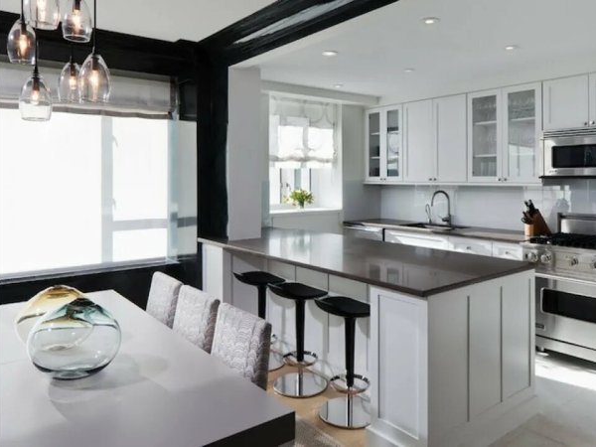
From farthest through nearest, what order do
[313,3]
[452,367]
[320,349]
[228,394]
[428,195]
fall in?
[428,195]
[320,349]
[313,3]
[452,367]
[228,394]

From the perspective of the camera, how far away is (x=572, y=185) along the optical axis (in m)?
4.16

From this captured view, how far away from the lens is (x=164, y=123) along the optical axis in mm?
4237

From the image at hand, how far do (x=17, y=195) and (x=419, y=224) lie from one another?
11.8 ft

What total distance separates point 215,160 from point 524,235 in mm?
2653

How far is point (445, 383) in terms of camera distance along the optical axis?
2.28m

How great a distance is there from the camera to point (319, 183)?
5905 millimetres

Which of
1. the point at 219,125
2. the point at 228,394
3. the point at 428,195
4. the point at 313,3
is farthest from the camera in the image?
the point at 428,195

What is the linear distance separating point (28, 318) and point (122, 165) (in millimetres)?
2155

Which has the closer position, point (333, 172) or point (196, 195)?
point (196, 195)

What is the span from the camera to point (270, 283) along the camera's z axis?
136 inches

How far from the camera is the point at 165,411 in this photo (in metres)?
1.41

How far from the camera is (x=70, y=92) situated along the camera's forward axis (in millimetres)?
2144

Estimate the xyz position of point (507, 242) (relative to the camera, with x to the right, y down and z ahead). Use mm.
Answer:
(1717, 159, 4106)

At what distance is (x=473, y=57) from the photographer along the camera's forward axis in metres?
3.76

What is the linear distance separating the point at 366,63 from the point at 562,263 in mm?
2123

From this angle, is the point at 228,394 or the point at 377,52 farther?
the point at 377,52

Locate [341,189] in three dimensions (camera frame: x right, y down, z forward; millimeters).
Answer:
(479, -378, 5652)

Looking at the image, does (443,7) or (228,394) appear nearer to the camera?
(228,394)

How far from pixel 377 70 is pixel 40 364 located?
3.40 metres

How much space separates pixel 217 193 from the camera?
13.5 ft

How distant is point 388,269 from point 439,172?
2.66 meters

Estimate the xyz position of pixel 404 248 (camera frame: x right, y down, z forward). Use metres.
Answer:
(0.69, 0.16, 3.30)
